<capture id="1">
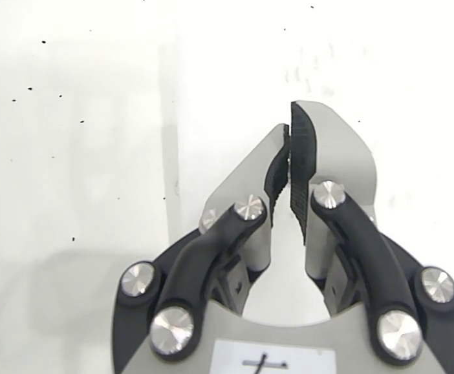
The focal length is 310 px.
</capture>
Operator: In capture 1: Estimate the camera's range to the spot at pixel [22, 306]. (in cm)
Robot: ~18.6 cm
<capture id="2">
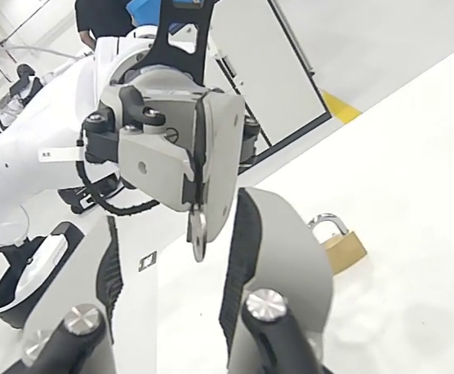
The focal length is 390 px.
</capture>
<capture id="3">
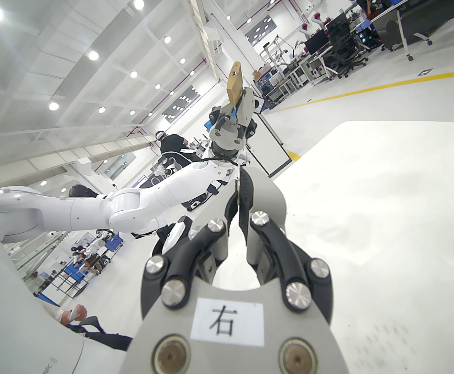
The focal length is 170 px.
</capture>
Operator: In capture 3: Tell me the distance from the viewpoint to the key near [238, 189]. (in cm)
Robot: ~13.3 cm
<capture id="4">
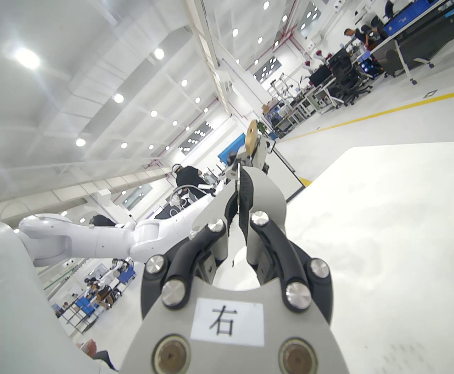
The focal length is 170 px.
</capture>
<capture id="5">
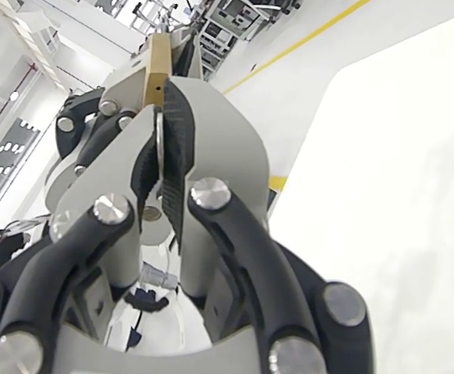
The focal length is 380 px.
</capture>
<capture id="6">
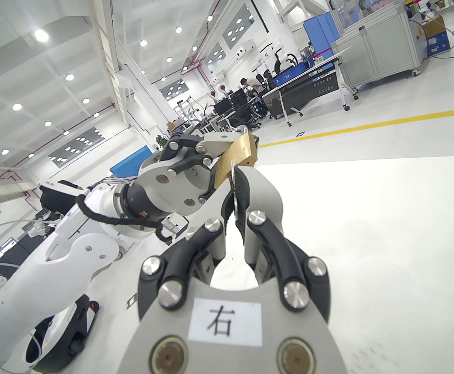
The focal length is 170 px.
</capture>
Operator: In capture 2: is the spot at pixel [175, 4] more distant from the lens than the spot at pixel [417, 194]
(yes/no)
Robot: No
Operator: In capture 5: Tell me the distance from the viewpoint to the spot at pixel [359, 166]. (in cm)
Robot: ~48.0 cm
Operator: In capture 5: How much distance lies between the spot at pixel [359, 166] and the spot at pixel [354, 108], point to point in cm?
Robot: ~10.5 cm
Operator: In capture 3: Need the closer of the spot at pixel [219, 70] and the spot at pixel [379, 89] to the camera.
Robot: The spot at pixel [379, 89]
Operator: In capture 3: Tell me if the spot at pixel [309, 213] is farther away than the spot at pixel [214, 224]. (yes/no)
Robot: Yes
